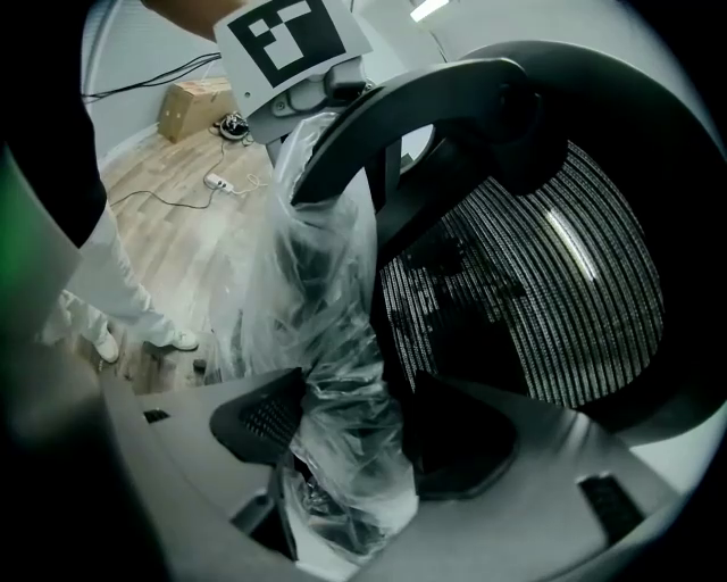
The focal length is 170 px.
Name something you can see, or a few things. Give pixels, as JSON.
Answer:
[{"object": "mesh", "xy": [535, 283]}]

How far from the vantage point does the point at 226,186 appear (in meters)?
1.048
